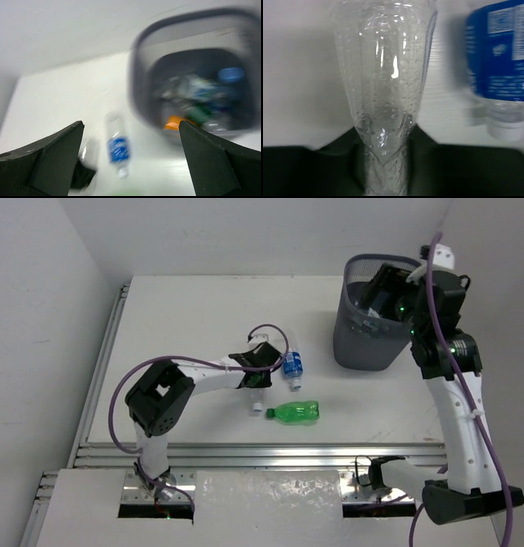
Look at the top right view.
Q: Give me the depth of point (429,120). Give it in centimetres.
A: 17.4 centimetres
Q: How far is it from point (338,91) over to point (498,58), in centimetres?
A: 13.7 centimetres
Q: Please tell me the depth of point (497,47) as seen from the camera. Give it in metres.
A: 0.113 metres
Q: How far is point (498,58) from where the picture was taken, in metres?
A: 0.114 metres
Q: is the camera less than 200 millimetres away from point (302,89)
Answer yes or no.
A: Yes
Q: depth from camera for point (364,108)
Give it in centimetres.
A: 15.2 centimetres
